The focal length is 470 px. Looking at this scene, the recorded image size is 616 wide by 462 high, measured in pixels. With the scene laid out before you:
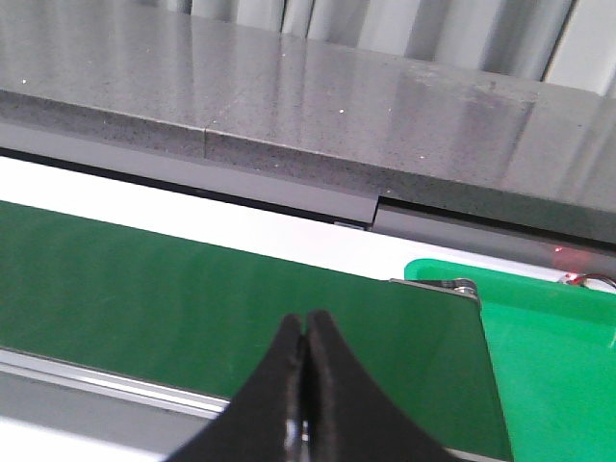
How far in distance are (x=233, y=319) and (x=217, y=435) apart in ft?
0.888

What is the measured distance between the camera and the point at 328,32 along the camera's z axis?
909 mm

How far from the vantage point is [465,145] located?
590 mm

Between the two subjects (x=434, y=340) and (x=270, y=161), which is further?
(x=270, y=161)

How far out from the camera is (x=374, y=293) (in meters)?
0.371

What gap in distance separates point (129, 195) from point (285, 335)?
0.499 m

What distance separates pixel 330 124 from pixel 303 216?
0.395ft

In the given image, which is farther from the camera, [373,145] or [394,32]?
[394,32]

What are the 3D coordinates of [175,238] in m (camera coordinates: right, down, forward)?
(-0.114, 0.014, 0.394)

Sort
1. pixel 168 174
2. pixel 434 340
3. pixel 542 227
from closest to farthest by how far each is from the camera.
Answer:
pixel 434 340 < pixel 542 227 < pixel 168 174

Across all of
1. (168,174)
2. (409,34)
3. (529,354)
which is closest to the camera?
(529,354)

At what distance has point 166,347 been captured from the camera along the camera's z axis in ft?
0.989

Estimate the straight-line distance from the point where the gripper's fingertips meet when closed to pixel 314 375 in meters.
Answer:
0.030

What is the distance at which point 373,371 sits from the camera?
310mm

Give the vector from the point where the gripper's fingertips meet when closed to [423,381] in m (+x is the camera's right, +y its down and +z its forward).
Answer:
(0.072, 0.073, 0.191)

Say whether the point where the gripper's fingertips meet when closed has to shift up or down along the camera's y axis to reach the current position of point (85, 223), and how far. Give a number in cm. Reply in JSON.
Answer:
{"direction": "up", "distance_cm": 3.0}

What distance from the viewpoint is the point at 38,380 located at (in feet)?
0.970

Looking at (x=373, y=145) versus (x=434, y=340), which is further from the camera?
(x=373, y=145)

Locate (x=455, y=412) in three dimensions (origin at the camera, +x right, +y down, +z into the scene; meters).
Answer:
(0.089, 0.118, 0.292)

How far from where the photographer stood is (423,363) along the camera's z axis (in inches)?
12.63

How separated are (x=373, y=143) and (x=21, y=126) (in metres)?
0.417

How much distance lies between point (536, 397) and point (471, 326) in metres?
0.093

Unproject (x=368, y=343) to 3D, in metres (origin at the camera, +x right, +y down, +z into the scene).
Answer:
(0.039, 0.085, 0.329)

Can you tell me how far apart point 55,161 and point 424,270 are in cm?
45.8

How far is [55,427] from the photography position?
310 mm

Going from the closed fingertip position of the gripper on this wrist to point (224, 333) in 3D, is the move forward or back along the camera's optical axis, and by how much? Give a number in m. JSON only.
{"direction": "forward", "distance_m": 0.202}

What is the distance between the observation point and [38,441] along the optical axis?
11.90 inches
